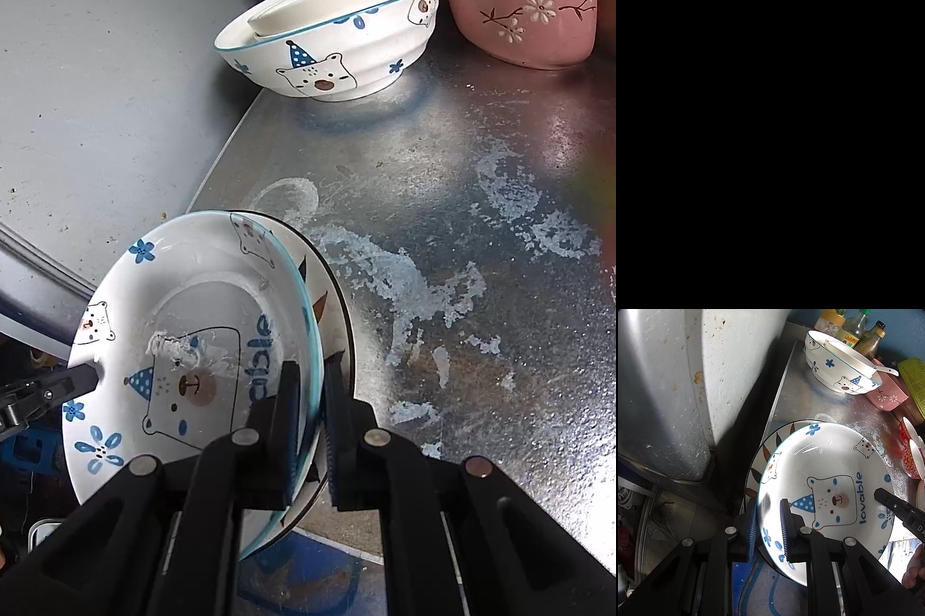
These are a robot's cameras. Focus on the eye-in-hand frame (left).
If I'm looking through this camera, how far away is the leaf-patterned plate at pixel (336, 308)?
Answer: ~12.7 centimeters
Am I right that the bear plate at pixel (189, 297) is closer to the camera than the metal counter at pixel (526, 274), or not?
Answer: no
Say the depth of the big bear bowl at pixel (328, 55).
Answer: ~16.5 centimeters
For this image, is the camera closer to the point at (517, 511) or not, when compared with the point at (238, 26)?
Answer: yes
